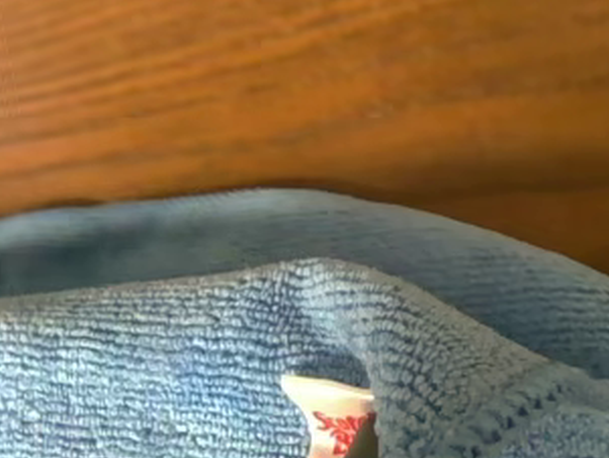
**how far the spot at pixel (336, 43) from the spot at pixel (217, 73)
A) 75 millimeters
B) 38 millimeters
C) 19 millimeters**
B) 38 millimeters

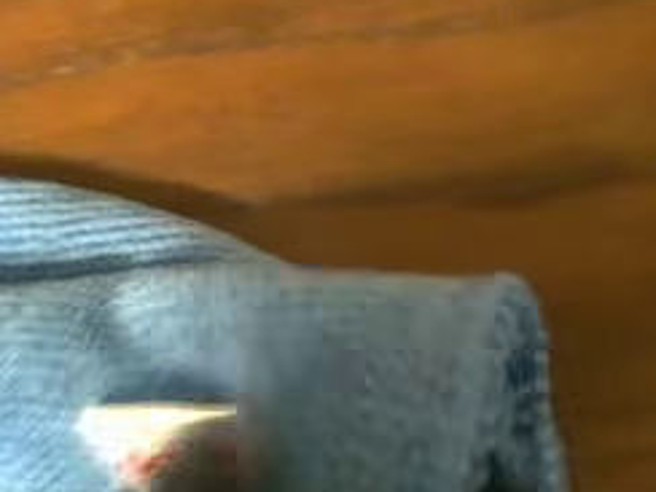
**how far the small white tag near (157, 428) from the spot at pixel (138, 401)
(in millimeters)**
5 millimeters

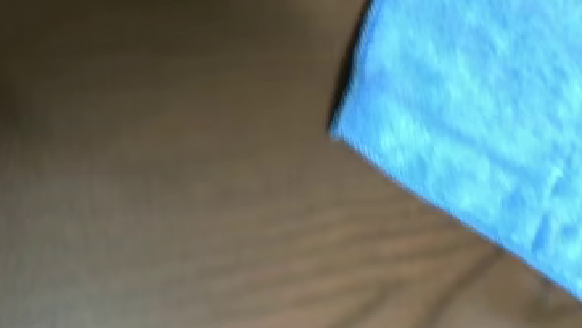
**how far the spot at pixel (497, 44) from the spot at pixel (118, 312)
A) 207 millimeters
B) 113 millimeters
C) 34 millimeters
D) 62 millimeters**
A) 207 millimeters

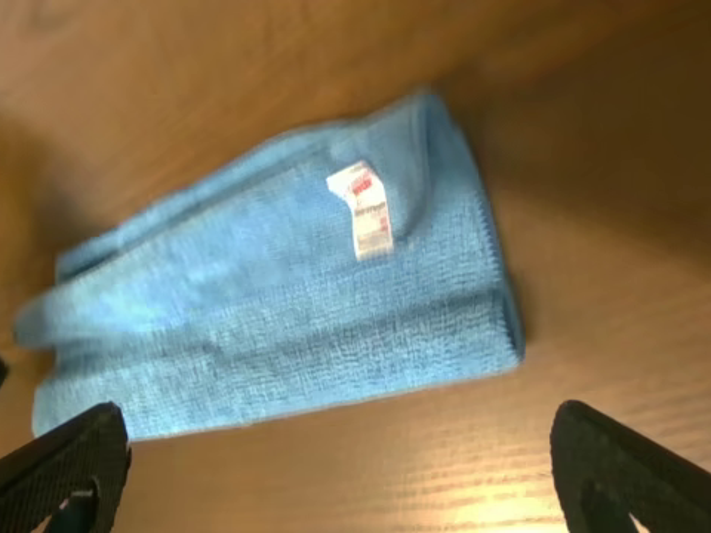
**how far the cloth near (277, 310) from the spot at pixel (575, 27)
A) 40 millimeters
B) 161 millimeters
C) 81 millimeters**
B) 161 millimeters

